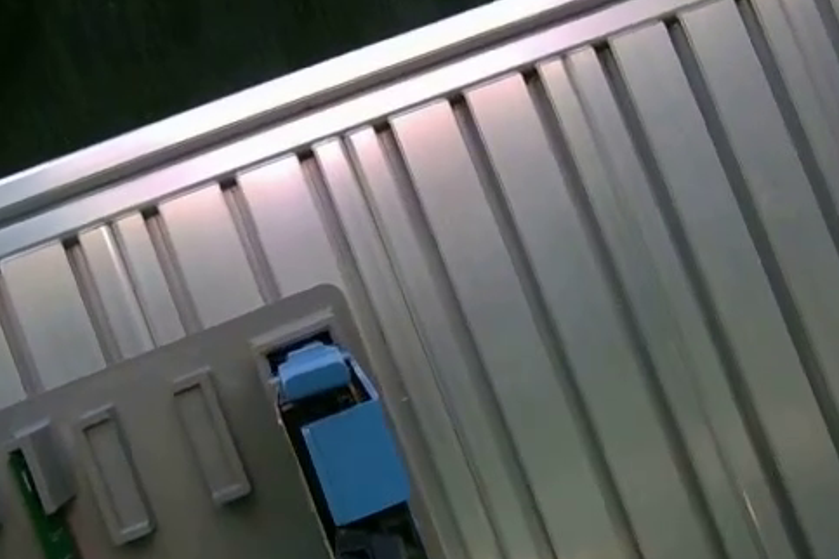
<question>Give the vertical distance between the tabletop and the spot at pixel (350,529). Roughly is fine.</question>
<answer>6in.</answer>
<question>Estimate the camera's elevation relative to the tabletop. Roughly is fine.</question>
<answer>13in.</answer>
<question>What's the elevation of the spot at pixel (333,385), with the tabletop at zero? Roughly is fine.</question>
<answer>6in.</answer>
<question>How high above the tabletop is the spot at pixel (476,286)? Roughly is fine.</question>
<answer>0in.</answer>
